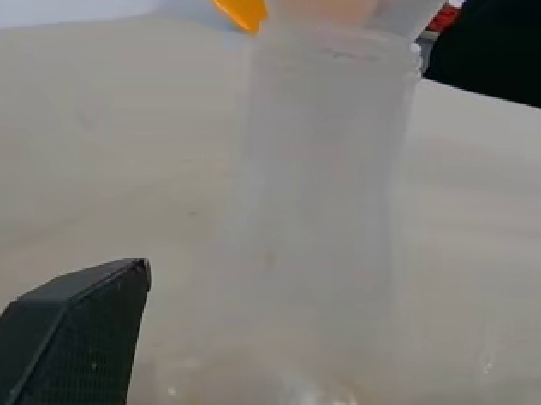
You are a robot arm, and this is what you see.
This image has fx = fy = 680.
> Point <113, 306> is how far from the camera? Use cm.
about 9.0 cm
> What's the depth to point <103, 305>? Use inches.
about 3.4 in
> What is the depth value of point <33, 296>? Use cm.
about 8.0 cm
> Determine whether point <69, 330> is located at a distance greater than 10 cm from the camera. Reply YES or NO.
NO
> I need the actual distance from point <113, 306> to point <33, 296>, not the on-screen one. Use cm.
about 1.2 cm
